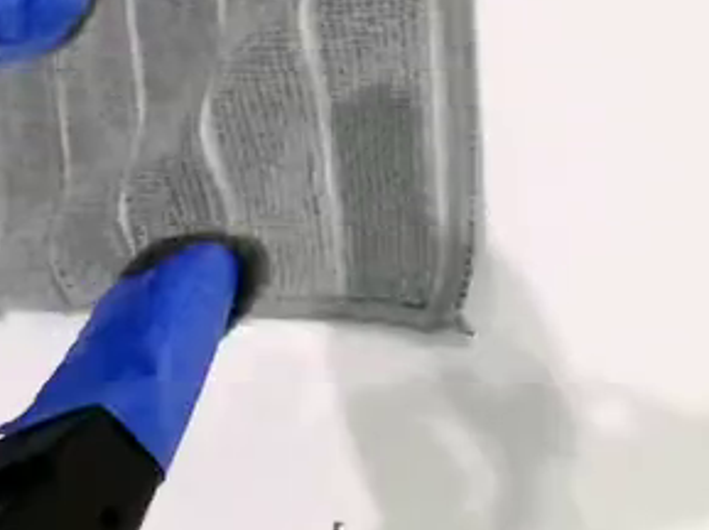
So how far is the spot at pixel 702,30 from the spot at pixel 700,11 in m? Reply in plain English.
The distance separating the spot at pixel 702,30 and the spot at pixel 700,11 is roughly 0.003 m.

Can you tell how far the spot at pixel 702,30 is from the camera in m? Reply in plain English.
Seen from the camera, the spot at pixel 702,30 lies at a depth of 0.184 m.

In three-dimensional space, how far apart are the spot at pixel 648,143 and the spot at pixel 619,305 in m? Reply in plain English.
The actual distance between the spot at pixel 648,143 and the spot at pixel 619,305 is close to 0.029 m.

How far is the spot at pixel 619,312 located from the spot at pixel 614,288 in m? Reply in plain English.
The direct distance between the spot at pixel 619,312 and the spot at pixel 614,288 works out to 0.004 m.

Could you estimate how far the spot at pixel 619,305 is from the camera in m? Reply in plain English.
The z-distance from the camera to the spot at pixel 619,305 is 0.201 m.

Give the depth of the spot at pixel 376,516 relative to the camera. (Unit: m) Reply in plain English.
The z-distance from the camera to the spot at pixel 376,516 is 0.229 m.

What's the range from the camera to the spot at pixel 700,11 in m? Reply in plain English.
The depth of the spot at pixel 700,11 is 0.184 m.

